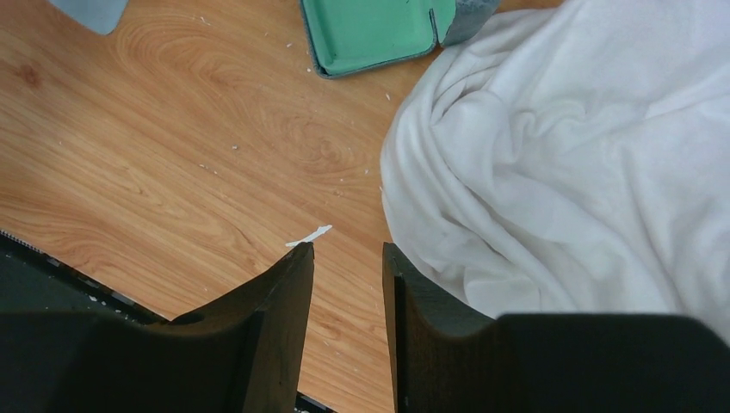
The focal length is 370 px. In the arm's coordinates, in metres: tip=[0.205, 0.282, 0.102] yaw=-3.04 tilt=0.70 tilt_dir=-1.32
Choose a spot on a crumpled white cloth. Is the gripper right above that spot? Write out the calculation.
Crumpled white cloth: pixel (560, 145)
Going straight down, the gripper lands at: (369, 212)
Error right in the image ≈ 0.102 m
Error up in the image ≈ 0.042 m
Image right, in the arm's axes = (cos(yaw), sin(yaw)) = (cos(-3.04), sin(-3.04)) = (-0.995, -0.101)
Image up, in the arm's axes = (-sin(yaw), cos(yaw)) = (0.101, -0.995)
Move = error right · image right + error up · image up = 0.102 · (-0.995, -0.101) + 0.042 · (0.101, -0.995) = (-0.097, -0.052) m
Goal = tip + move = (0.205, 0.282) + (-0.097, -0.052) = (0.108, 0.230) m
Distance to move = √((-0.097)² + (-0.052)²) = 0.110 m
Lined up (within 0.02 m)? 0.110 ≥ 0.02, so no
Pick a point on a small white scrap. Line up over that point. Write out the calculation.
Small white scrap: pixel (322, 231)
Going straight down, the gripper lands at: (369, 212)
Error right in the image ≈ -0.030 m
Error up in the image ≈ -0.013 m
Image right, in the arm's axes = (cos(yaw), sin(yaw)) = (cos(-3.04), sin(-3.04)) = (-0.995, -0.101)
Image up, in the arm's axes = (-sin(yaw), cos(yaw)) = (0.101, -0.995)
Move = error right · image right + error up · image up = -0.030 · (-0.995, -0.101) + (-0.013) · (0.101, -0.995) = (0.029, 0.016) m
Goal = tip + move = (0.205, 0.282) + (0.029, 0.016) = (0.234, 0.298) m
Distance to move = √(0.029² + 0.016²) = 0.033 m
Lined up to begin with (within 0.02 m)? 0.033 ≥ 0.02, so no
